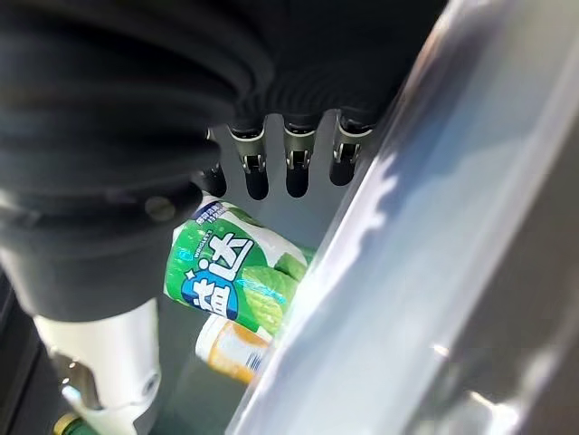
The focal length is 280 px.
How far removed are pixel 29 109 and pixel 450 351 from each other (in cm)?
11.0

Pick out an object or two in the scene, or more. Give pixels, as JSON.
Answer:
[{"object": "orange-and-white bottle", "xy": [228, 349]}]

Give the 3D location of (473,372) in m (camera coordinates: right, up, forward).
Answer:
(0.055, -0.039, 0.079)

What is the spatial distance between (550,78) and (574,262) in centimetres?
5.2

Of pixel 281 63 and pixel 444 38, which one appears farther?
pixel 444 38

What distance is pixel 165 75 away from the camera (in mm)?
47

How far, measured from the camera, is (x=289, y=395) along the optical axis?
0.343 feet

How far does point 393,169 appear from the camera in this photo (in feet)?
0.352

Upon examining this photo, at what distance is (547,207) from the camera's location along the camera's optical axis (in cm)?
7.8

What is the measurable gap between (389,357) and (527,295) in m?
0.041

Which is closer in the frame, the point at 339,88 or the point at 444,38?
the point at 339,88

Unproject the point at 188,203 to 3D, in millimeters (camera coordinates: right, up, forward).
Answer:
(-20, 7, 65)

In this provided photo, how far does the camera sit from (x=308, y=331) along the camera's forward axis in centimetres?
11.0

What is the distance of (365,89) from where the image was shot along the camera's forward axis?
0.077m

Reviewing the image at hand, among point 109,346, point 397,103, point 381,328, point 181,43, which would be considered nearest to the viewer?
point 181,43

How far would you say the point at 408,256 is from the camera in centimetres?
9.4

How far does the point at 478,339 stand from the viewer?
8.0cm
